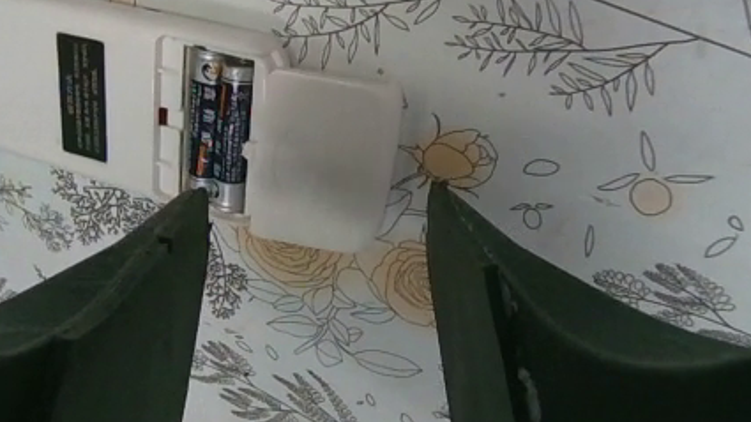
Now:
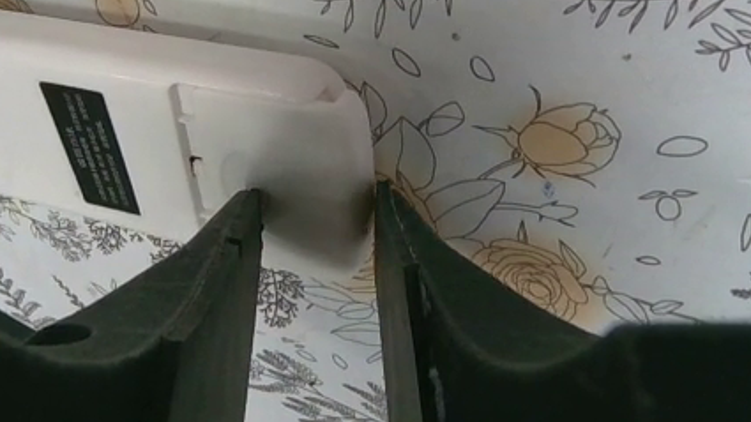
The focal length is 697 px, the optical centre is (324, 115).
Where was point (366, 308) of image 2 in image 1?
[297, 301]
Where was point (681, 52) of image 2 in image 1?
[539, 93]
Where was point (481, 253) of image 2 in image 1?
[392, 253]
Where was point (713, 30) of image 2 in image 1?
[560, 78]
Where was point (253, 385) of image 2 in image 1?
[195, 376]
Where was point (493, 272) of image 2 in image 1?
[401, 270]
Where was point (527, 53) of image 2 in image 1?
[431, 88]
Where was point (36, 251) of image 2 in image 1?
[23, 241]
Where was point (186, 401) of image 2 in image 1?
on the gripper
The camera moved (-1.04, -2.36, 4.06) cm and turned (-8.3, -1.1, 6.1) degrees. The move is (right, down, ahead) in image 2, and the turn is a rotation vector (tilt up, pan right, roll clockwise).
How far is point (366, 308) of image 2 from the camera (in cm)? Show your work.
In image 1: (297, 301)
Lens distortion: small
Corrected for the turn = (297, 301) rotated by (8.3, 1.1, -6.1) degrees = (325, 197)
Disparity in y = 197 - 308 = -111 px
Pixels from centre = 197 - 115 = 82 px
Depth = (focal length × move down - pixels from centre × move ahead) / disparity = (697 × (-2.36) - 82 × 4.06) / (-111) = (-1644.92 - 332.92) / (-111) = -1977.84 / (-111) = 17.8 cm
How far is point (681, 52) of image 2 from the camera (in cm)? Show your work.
In image 1: (539, 93)
Lens distortion: small
Corrected for the turn = (539, 93) rotated by (8.3, 1.1, -6.1) degrees = (549, -34)
Disparity in x = 549 - 681 = -132 px
Pixels from centre = 549 - 324 = 225 px
Depth = (focal length × move right - pixels from centre × move ahead) / disparity = (697 × (-1.04) - 225 × 4.06) / (-132) = (-724.88 - 913.5) / (-132) = -1638.38 / (-132) = 12.4 cm
